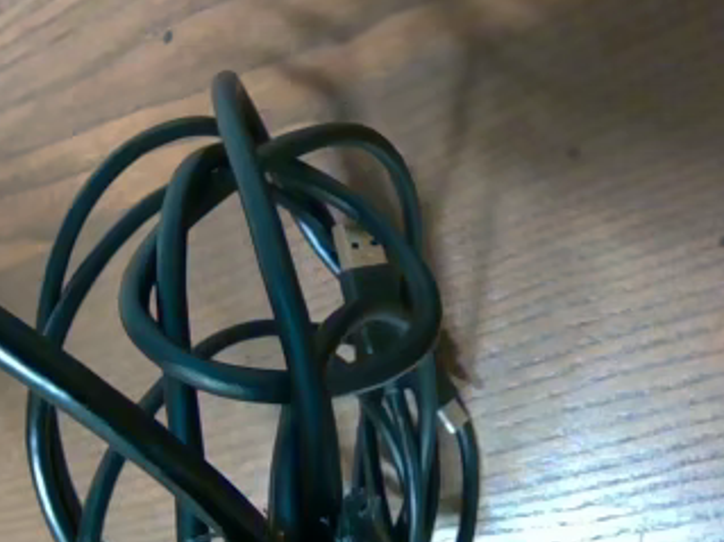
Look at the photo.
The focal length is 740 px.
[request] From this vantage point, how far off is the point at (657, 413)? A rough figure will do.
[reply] ~20 cm.
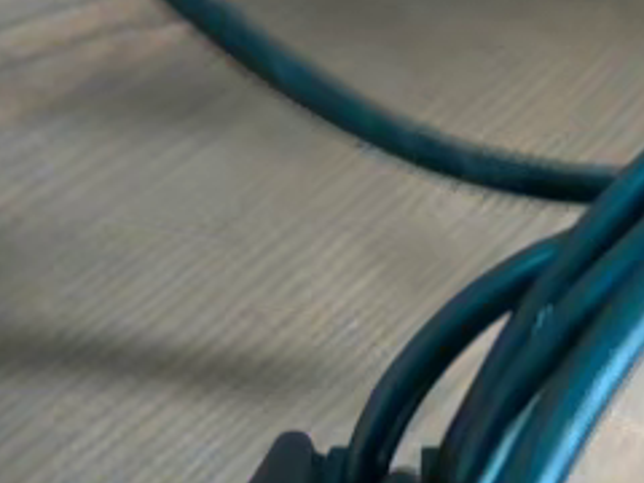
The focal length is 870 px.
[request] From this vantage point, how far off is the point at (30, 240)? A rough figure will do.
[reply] ~27 cm.
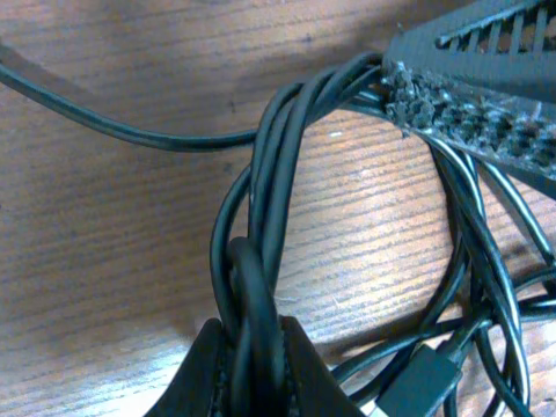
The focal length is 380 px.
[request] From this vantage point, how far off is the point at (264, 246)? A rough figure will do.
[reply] ~9 cm.
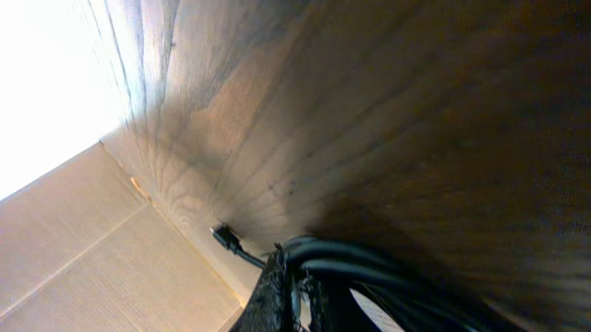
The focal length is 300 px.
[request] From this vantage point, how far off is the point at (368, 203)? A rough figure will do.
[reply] ~6 cm.
